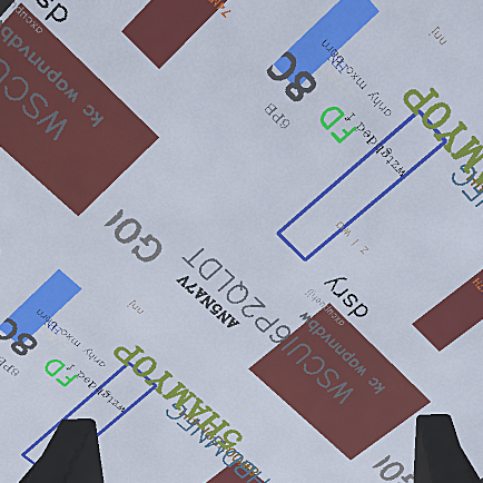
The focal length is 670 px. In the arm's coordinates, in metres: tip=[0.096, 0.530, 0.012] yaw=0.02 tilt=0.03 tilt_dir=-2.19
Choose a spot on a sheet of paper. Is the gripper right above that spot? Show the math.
Sheet of paper: pixel (308, 201)
Where the gripper would land: (284, 246)
Offset right in the picture: about 0.007 m
Offset up in the picture: about 0.015 m
Picture right, in the arm's axes = (cos(yaw), sin(yaw)) = (cos(0.02), sin(0.02)) = (1.000, 0.020)
Picture up, in the arm's axes = (-sin(yaw), cos(yaw)) = (-0.020, 1.000)
Move = offset right * picture right + offset up * picture up = 0.007 * (1.000, 0.020) + 0.015 * (-0.020, 1.000) = (0.007, 0.015) m
Goal = tip + move = (0.096, 0.530) + (0.007, 0.015) = (0.103, 0.545) m
Length of the move = sqrt(0.007^2 + 0.015^2) = 0.017 m
Lined up (within 0.02 m)? 0.017 < 0.02, so yes
